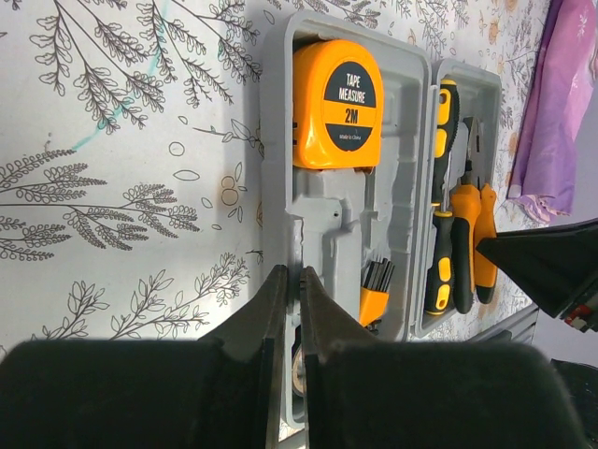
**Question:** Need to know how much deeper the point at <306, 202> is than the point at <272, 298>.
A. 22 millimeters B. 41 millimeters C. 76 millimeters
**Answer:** C

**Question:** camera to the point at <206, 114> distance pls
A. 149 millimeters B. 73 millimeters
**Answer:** A

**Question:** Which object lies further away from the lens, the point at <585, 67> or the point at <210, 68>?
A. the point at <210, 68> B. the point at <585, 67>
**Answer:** B

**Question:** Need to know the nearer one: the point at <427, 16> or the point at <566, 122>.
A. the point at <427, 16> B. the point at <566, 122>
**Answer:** A

